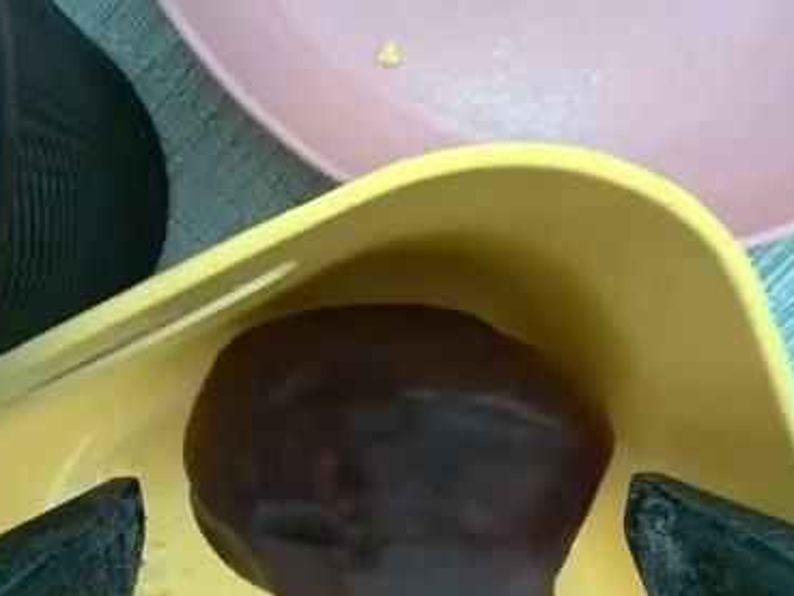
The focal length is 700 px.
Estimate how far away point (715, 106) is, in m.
0.141
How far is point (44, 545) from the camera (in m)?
0.081
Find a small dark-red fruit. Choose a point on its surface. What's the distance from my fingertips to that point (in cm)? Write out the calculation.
Where the fingertips would meet: at (390, 515), depth ≈ 11.0 cm
Small dark-red fruit: at (399, 478), depth ≈ 11.0 cm
Forward = object depth - fingertip depth = 11.0 - 11.0 = 0.0 cm
Right of the fingertips ≈ 0.1 cm
Down from the fingertips ≈ -0.6 cm
Total distance = √(forward² + right² + down²) = √(0.0² + 0.1² + (-0.6)²) = 0.6 cm
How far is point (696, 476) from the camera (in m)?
0.117
